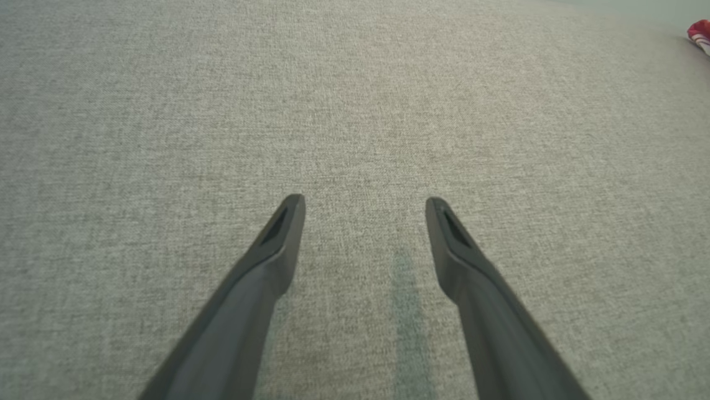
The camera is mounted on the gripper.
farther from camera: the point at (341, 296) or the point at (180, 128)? The point at (180, 128), it's more distant.
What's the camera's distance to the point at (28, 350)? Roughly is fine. Somewhere near 4 inches.
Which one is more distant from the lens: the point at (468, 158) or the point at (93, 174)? The more distant is the point at (468, 158).
